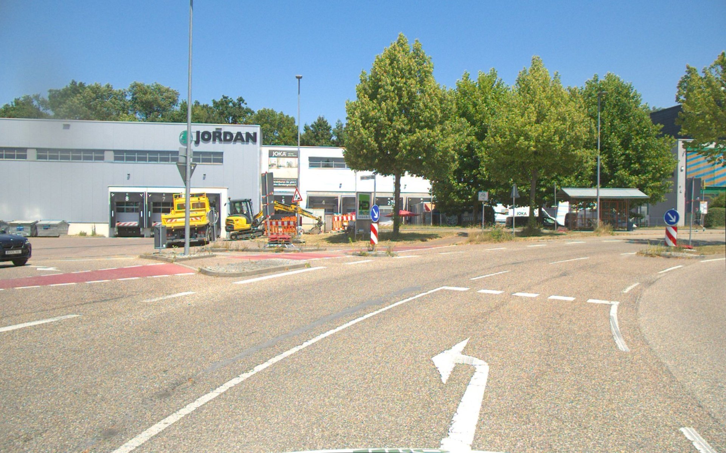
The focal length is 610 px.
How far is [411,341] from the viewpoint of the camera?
7662 millimetres

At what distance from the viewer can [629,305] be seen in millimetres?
11465

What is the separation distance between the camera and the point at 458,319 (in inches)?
371

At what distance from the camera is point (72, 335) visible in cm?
778

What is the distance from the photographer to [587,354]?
284 inches

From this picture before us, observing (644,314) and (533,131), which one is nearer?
(644,314)

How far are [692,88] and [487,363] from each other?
2645 cm

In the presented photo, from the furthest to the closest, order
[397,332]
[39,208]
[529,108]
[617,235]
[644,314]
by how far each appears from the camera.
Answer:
1. [39,208]
2. [617,235]
3. [529,108]
4. [644,314]
5. [397,332]

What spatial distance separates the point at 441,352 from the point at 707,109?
25.9m

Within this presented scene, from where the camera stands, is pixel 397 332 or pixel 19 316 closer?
pixel 397 332

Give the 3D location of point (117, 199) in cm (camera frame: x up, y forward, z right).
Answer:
(230, 6197, -2557)

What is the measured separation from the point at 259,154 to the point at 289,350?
193 ft

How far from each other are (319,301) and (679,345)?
19.1 feet

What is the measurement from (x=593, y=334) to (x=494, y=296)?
3671 millimetres

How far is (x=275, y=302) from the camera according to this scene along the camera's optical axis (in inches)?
418

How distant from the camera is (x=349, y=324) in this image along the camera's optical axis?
8747 millimetres

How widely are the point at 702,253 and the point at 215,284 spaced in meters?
19.2

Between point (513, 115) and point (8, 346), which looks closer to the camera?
point (8, 346)

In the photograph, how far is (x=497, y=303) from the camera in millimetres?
11306

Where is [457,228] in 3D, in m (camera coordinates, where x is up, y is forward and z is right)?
(-0.36, 42.46, 6.17)

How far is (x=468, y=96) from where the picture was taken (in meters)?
44.1

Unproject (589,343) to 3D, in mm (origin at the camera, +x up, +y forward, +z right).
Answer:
(-1490, 7884, 2845)

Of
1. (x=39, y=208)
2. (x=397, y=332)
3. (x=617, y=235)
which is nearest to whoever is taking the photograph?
(x=397, y=332)
